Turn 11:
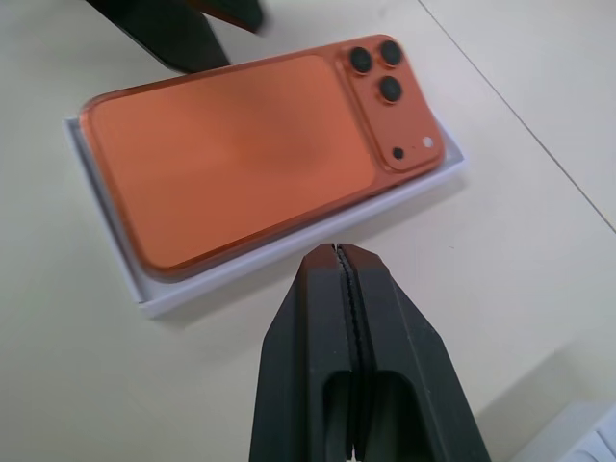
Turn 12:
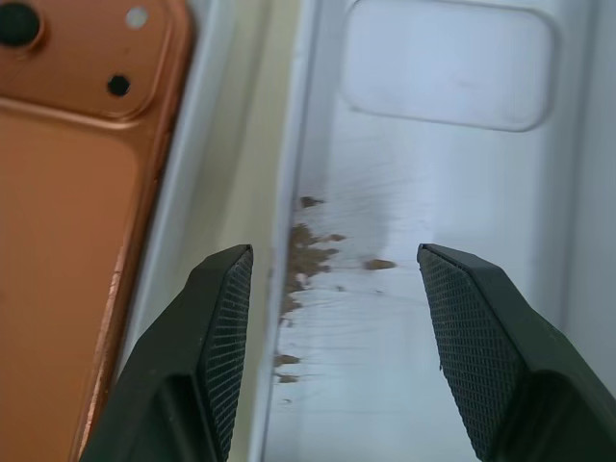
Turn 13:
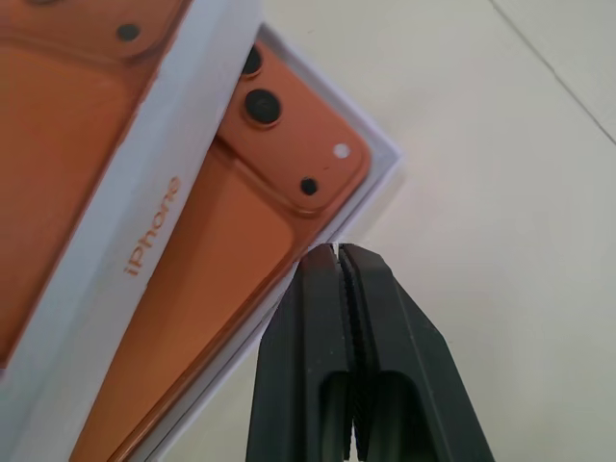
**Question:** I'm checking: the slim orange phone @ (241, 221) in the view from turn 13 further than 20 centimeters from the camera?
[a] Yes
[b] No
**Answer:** b

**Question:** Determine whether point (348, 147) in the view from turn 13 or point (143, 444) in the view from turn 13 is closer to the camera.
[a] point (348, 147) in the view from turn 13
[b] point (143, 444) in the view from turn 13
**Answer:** b

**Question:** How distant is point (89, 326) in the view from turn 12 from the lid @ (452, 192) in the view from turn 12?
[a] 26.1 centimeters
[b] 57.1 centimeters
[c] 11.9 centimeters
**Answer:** c

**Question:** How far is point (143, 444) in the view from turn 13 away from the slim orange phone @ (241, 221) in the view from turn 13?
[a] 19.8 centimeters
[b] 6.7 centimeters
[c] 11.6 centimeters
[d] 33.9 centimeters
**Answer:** b

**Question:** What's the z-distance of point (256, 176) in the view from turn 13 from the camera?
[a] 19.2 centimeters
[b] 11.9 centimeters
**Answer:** b

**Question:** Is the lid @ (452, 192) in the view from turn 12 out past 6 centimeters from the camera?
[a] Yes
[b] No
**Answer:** a

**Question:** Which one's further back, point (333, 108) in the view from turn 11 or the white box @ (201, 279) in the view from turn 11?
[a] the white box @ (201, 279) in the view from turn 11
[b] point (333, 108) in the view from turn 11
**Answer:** b

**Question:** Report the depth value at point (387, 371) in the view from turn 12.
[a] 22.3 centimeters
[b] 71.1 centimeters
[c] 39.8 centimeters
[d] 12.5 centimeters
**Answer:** d

